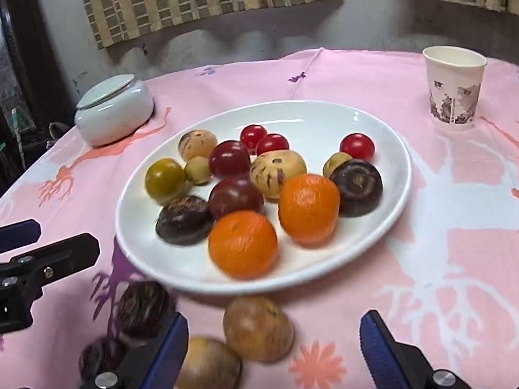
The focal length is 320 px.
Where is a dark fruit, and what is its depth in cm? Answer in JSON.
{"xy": [358, 182], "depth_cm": 22.4}
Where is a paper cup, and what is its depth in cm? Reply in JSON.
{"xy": [452, 68], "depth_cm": 24.1}
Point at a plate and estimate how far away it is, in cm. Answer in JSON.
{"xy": [315, 128], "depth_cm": 32.0}
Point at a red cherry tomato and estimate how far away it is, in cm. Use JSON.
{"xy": [355, 145], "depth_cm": 25.7}
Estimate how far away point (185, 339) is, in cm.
10.8
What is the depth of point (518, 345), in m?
0.140
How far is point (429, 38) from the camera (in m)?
0.746
